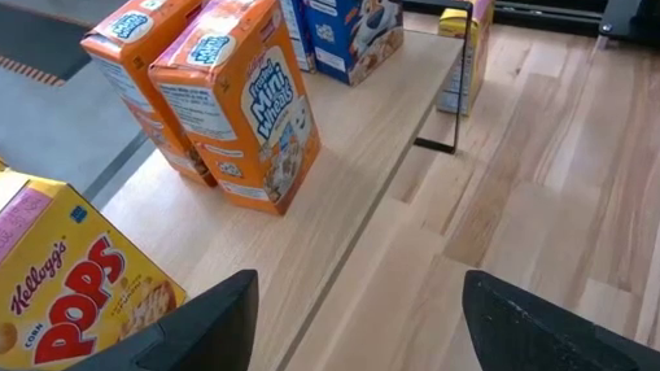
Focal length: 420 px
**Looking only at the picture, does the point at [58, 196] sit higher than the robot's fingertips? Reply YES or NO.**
YES

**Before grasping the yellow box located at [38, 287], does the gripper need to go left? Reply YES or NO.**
YES

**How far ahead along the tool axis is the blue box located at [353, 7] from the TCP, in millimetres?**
about 240 millimetres

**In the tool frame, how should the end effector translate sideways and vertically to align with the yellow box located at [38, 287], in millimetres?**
left 136 millimetres, down 35 millimetres

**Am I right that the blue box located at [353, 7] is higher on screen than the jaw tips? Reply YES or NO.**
YES

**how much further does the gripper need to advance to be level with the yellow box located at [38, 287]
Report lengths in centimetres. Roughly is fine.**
about 6 centimetres

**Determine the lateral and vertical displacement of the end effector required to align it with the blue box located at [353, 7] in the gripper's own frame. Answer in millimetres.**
right 7 millimetres, up 95 millimetres

